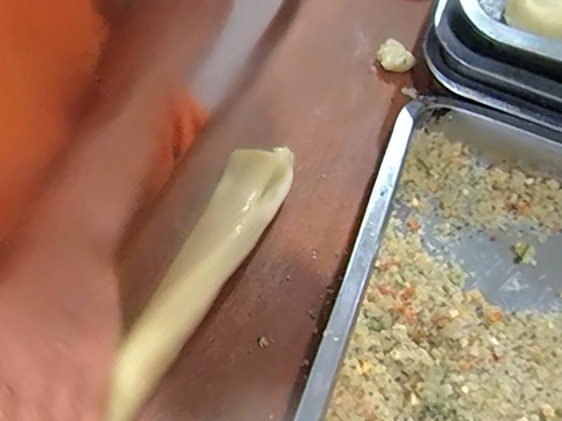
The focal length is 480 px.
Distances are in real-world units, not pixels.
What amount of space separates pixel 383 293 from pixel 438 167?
0.118 metres

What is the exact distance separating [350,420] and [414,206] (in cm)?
16.2

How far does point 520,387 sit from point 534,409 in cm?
1.3

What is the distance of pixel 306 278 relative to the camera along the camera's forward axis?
33.2 centimetres

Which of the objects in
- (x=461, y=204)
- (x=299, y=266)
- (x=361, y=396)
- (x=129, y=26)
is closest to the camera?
(x=129, y=26)

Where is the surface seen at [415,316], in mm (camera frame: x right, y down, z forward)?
(81, 65, 307)

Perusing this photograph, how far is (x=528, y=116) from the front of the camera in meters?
0.361

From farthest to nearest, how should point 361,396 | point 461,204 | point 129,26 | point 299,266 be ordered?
point 461,204 > point 299,266 > point 361,396 > point 129,26

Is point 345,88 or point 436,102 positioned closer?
point 436,102

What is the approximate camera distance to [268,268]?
1.091 ft

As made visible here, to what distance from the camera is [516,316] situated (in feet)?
1.113

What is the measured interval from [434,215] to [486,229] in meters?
0.040

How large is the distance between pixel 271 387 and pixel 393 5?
35.4 centimetres

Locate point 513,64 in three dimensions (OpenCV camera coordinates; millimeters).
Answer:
(152, -97, 337)

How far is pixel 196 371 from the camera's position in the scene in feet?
0.966

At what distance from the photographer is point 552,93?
1.128 feet

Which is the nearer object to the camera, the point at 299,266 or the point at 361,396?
the point at 361,396

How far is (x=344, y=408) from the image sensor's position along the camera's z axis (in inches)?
10.96

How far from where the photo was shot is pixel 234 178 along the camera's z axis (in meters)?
0.326

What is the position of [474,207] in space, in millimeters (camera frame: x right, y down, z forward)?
(142, -2, 374)

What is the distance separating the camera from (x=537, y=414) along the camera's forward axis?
0.921 feet

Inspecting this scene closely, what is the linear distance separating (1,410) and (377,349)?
0.214 m

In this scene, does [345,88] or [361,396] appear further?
[345,88]
